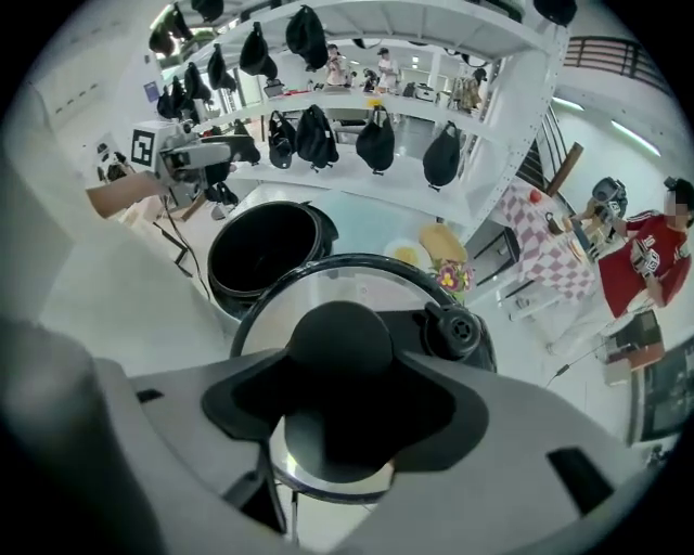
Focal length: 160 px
1. Does the surface at (356, 197) appear closer to the camera than the surface at (351, 358) in this picture?
No.
2. I want to know how far the surface at (352, 231) is from the camera. [cm] Just the number.
57.2
3. Please tell me whether the surface at (442, 274) or the surface at (338, 139) is farther from the camera.
surface at (338, 139)
4. 71 centimetres — is the surface at (459, 283) closer than that to the camera?
Yes.
5. How far is the surface at (317, 149) from where the picture was taken? [cm] Just the number.
58.8
6. If I drew a straight line from the surface at (338, 139) to the surface at (352, 231), how long would it be? [cm] Just the number.
138.5
7. The surface at (442, 274) to the surface at (317, 149), how far? [cm] Just the number.
67.5
8. What's the straight distance from the surface at (351, 358) over to the surface at (459, 283)? [cm] Just the number.
33.6
